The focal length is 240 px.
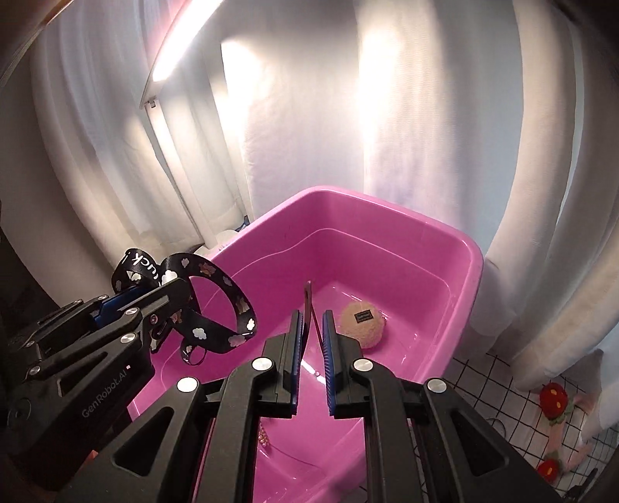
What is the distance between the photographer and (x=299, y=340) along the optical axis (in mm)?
96

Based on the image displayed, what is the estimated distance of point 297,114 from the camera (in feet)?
0.92

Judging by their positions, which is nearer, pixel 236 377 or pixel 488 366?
pixel 236 377

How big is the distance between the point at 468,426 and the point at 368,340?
278 mm

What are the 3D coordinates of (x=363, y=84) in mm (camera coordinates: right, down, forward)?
(58, -199, 202)

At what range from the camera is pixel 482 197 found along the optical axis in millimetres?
186

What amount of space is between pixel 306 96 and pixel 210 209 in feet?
1.17

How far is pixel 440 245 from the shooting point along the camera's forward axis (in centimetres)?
23.5

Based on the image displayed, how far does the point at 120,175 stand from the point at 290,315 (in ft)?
1.53

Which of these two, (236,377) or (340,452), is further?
(340,452)

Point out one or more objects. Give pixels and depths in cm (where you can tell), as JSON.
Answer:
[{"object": "tub", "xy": [387, 201], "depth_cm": 29.1}, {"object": "tan fuzzy ball", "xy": [364, 325], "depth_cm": 31.9}, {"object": "thin dark red strip", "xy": [308, 302]}]

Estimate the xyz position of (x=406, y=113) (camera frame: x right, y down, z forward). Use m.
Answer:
(0.091, -0.143, 0.179)

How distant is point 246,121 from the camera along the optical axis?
0.857 ft

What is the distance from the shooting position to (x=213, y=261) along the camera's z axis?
0.824 feet

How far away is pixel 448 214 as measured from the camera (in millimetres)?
221

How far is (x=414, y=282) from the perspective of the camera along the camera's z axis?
0.29 m

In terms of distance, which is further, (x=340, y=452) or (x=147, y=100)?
(x=147, y=100)

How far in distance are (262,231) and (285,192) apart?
10.1 cm
